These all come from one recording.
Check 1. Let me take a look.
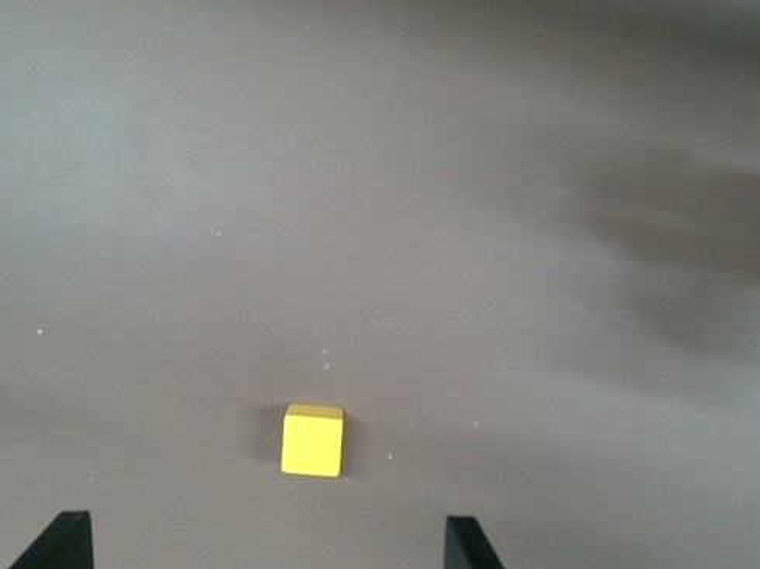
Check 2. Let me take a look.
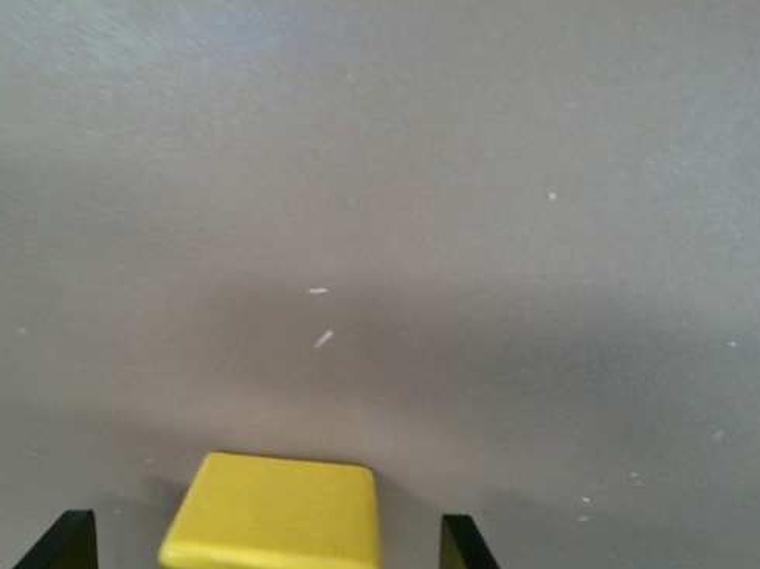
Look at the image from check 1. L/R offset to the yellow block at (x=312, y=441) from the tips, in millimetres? I'd say 13 millimeters right.
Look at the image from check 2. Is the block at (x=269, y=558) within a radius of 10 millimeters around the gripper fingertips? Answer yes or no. No.
